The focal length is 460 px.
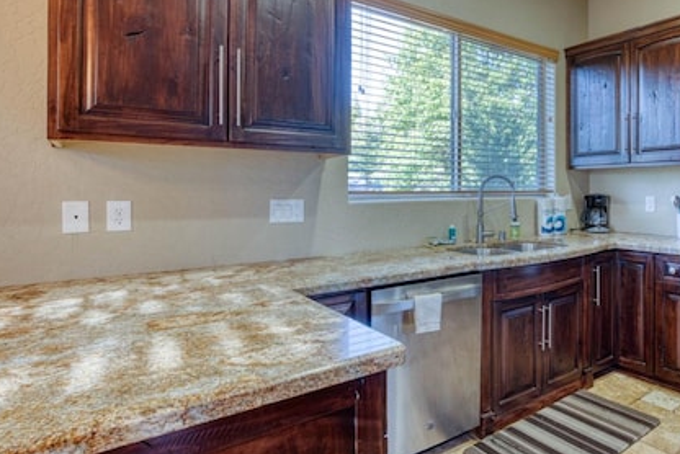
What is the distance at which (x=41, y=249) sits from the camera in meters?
1.97

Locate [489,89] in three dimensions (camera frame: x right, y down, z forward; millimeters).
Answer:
(1089, -1003, 3111)

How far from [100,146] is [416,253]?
1555mm

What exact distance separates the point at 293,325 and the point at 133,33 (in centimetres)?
120

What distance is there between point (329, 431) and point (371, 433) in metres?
0.11

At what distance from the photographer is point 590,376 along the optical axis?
2.81 m

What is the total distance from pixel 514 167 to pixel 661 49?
4.25 ft

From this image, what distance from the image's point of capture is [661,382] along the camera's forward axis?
8.99 ft

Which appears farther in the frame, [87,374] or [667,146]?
[667,146]

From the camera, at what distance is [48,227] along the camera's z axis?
1980 millimetres

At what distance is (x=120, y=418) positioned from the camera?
0.86m

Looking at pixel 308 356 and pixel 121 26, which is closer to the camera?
pixel 308 356

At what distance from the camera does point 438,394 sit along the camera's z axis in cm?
221

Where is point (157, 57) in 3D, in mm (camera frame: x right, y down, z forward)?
(-650, -626, 1744)

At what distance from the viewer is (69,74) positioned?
1638 millimetres

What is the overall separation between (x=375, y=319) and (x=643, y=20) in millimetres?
3253

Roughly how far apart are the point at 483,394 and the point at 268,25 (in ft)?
6.65

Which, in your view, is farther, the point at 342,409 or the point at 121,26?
the point at 121,26

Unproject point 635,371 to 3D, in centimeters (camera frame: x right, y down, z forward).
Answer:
(197, 96, 288)

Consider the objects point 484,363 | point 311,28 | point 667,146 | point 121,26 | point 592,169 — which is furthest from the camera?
point 592,169

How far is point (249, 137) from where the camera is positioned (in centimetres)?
192

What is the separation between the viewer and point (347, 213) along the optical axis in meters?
2.57

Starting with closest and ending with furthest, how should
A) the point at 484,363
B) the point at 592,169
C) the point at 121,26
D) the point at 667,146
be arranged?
the point at 121,26
the point at 484,363
the point at 667,146
the point at 592,169
